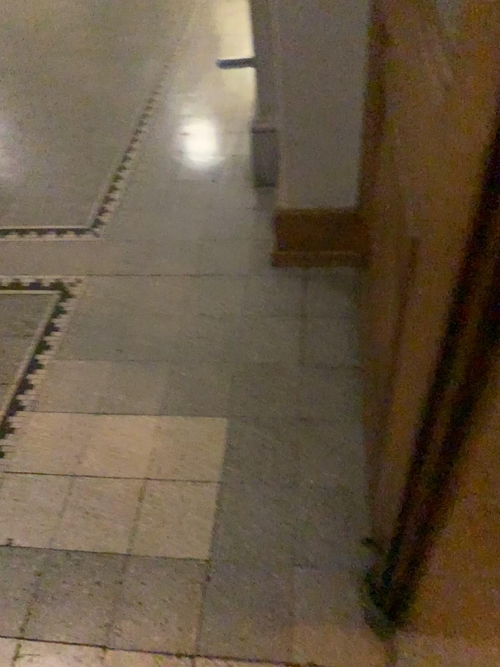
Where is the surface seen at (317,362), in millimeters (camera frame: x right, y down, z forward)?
(213, 110, 1700)

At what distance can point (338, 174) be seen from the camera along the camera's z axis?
176 centimetres

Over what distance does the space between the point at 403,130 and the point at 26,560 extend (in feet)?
4.23

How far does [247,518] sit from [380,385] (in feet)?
1.70

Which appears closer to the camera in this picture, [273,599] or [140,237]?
[273,599]

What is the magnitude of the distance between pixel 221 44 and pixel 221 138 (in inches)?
44.9

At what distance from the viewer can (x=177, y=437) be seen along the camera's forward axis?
156cm

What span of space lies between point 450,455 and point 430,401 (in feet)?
0.33

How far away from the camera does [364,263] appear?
172cm

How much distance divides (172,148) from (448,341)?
2337 mm

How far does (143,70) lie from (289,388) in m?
2.50

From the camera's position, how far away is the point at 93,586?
4.27 feet

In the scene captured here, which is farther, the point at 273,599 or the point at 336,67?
the point at 336,67

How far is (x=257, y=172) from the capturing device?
2.25 meters

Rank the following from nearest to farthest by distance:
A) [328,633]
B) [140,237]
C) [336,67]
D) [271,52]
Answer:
[328,633]
[336,67]
[271,52]
[140,237]

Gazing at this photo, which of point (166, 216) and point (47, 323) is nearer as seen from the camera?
point (47, 323)

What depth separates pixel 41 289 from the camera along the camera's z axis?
204cm

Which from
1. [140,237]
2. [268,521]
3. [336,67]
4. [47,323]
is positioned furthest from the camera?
[140,237]

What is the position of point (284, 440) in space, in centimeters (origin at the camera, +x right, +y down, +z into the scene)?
(10, 31, 152)

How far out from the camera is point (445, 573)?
126 cm

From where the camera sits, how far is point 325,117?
1621 mm

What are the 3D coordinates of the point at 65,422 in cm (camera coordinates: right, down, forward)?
(-54, 28, 163)

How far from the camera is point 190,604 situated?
1256mm
